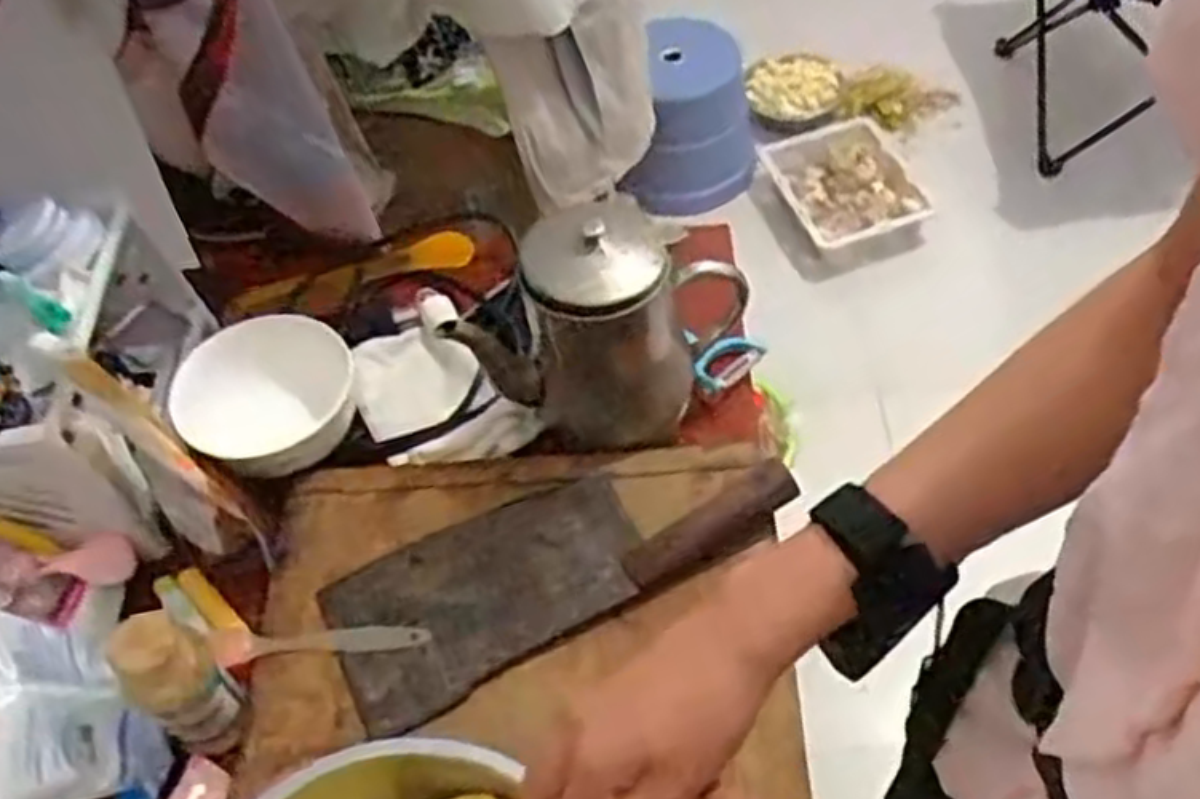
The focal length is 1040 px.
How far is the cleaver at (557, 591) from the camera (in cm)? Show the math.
Edge pixels: (350, 696), (778, 460)
Actual size parallel to the image plane: about 32.2 cm
Size in the image = sqrt((778 - 350)^2 + (696 - 460)^2) = 489 px
Depth = focal length * actual size / size in the image = 1040 * 32.2 / 489 = 68.5 cm
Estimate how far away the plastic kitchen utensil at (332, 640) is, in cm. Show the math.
Edge pixels: (210, 647), (429, 641)
Actual size parallel to the image plane: about 13.9 cm
Size in the image = sqrt((429 - 210)^2 + (647 - 641)^2) = 219 px
Depth = focal length * actual size / size in the image = 1040 * 13.9 / 219 = 66.0 cm
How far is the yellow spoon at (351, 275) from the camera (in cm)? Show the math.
Edge pixels: (234, 315), (475, 243)
Actual size parallel to the image plane: about 22.1 cm
Size in the image = sqrt((475 - 234)^2 + (315 - 243)^2) = 252 px
Depth = focal length * actual size / size in the image = 1040 * 22.1 / 252 = 91.2 cm
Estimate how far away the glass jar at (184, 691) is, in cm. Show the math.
Edge pixels: (115, 627), (243, 731)
Actual size parallel to the image plane: about 9.8 cm
Size in the image = sqrt((243 - 115)^2 + (731 - 627)^2) = 165 px
Depth = focal length * actual size / size in the image = 1040 * 9.8 / 165 = 61.8 cm
